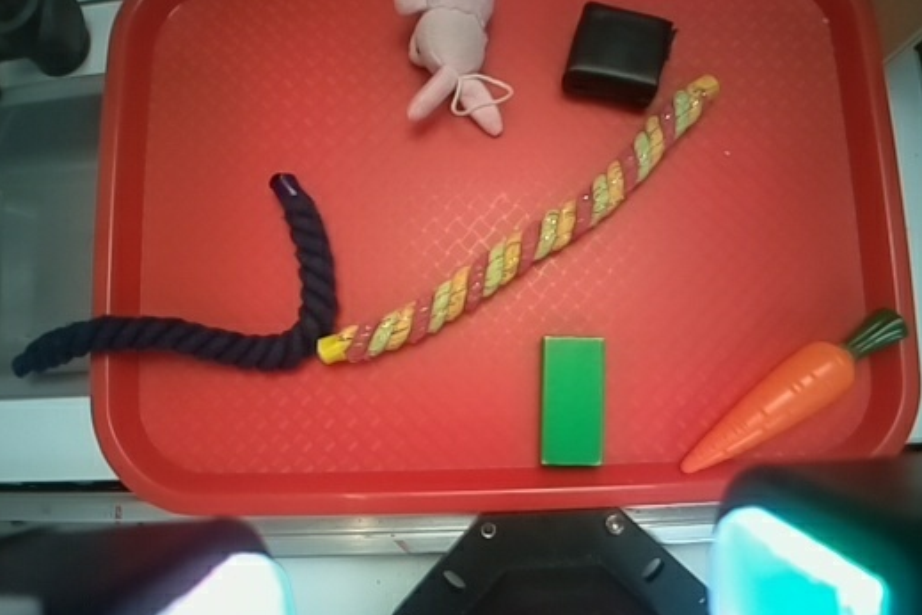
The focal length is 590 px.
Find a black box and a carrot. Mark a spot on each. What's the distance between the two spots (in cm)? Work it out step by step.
Black box: pixel (619, 55), depth ≈ 28.7 cm
Carrot: pixel (787, 397), depth ≈ 26.9 cm
Difference across the image ≈ 18.4 cm
Depth difference = 28.7 - 26.9 = 1.8 cm
Straight-line distance = √(difference across the image² + depth difference²) = √(18.4² + 1.8²) = 18.5 cm
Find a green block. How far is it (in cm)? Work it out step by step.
Position in the image: (574, 400)
Edge pixels: (572, 336), (572, 466)
Apparent size = 466 - 336 = 130 px
Actual size ≈ 6.2 cm
Depth = focal length × actual size / apparent size = 590 × 6.2 / 130 = 28.1 cm
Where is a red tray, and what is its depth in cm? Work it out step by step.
Position in the image: (144, 125)
Edge pixels: (96, 226), (900, 213)
Apparent size = √((900 - 96)² + (226 - 213)²) = 804 px
Actual size ≈ 41.0 cm
Depth = focal length × actual size / apparent size = 590 × 41.0 / 804 = 30.1 cm
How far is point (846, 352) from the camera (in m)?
0.27
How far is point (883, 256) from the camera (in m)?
0.29
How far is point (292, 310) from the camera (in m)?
0.29
